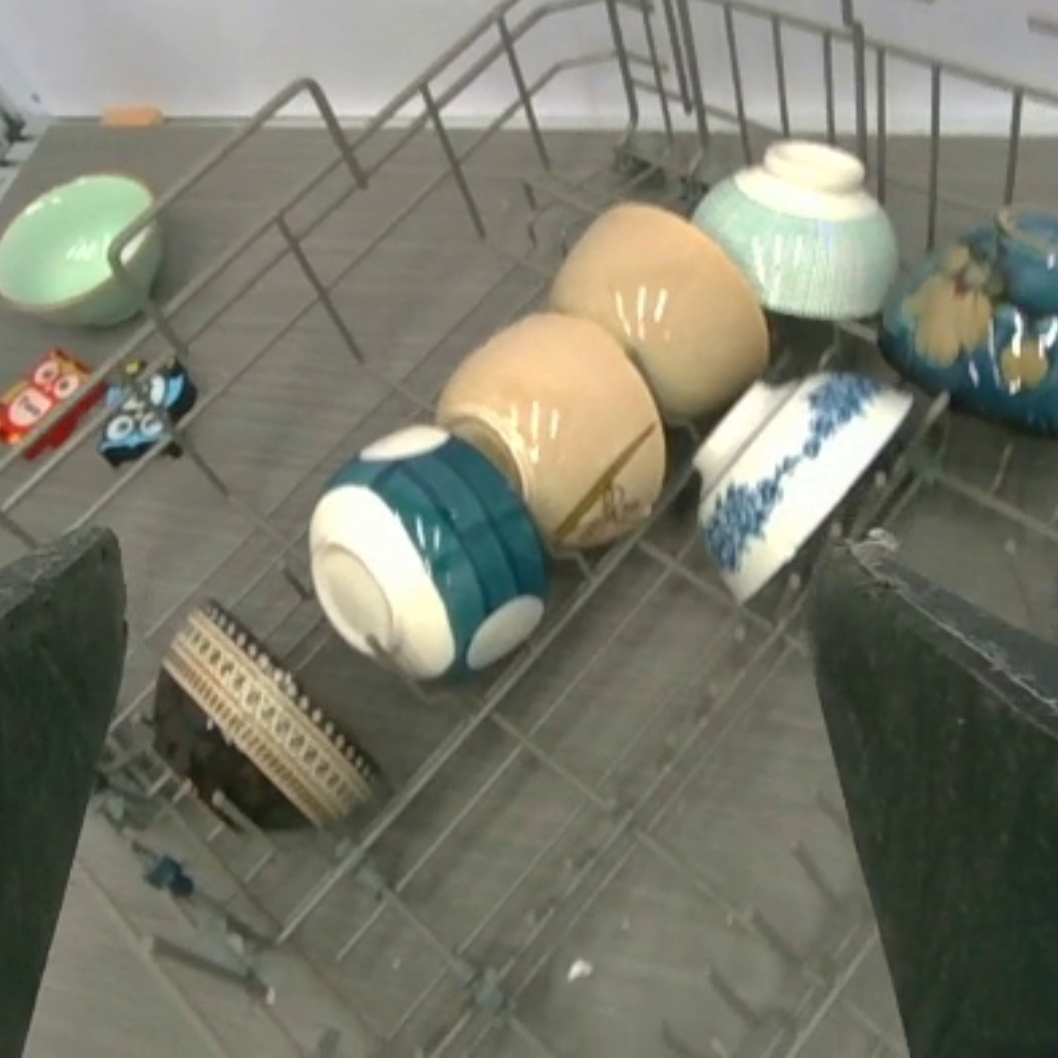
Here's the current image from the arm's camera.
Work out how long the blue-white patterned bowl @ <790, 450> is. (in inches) 3.8 inches
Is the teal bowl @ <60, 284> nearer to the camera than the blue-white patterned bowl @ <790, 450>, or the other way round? the blue-white patterned bowl
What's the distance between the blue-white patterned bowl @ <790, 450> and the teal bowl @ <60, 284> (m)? 0.504 metres
